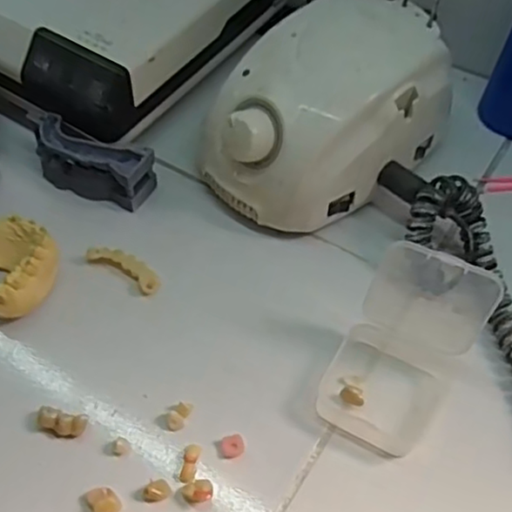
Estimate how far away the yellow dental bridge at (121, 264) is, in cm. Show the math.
Edges: (89, 249), (157, 290)
Real size ≈ 4.7 cm
Size in pixels = √((157 − 89)² + (290 − 249)²) = 79 px
Focal length ≈ 640 px
Distance from the camera = focal length × real size / size in pixels = 640 × 4.7 / 79 = 38.1 cm
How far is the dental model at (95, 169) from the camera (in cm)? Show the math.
Edges: (36, 144), (156, 187)
Real size ≈ 8.2 cm
Size in pixels = √((156 − 36)² + (187 − 144)²) = 127 px
Distance from the camera = focal length × real size / size in pixels = 640 × 8.2 / 127 = 41.3 cm
